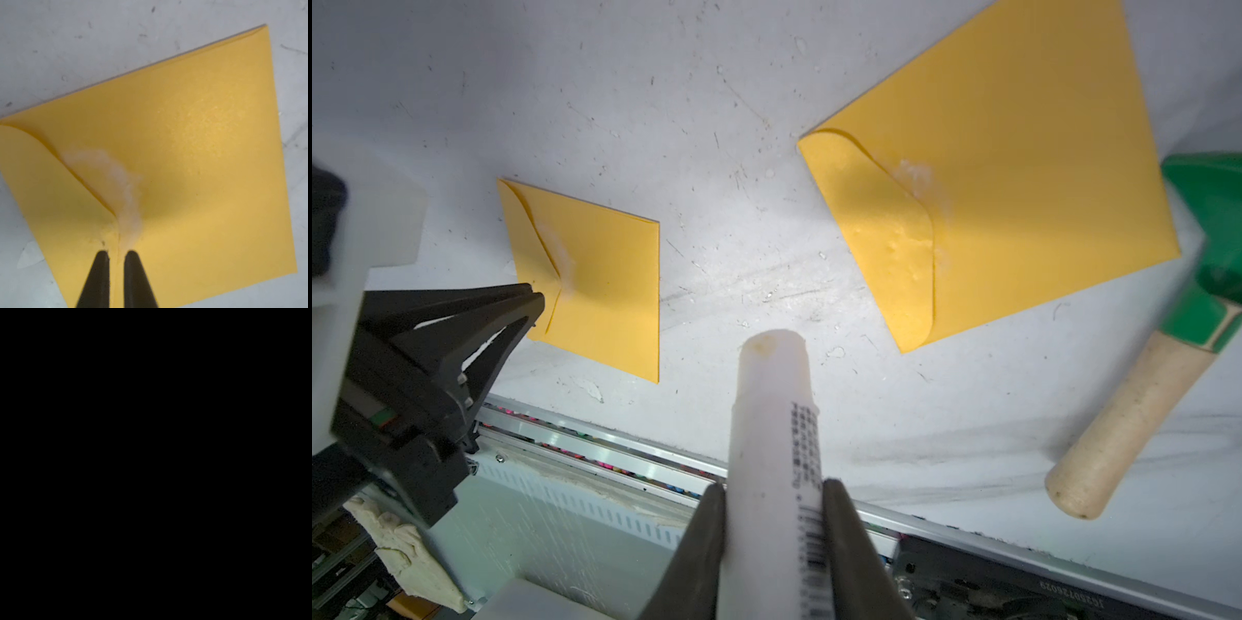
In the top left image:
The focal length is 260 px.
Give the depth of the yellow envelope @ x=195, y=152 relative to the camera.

103 millimetres

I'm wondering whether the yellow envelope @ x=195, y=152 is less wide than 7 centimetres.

Nope

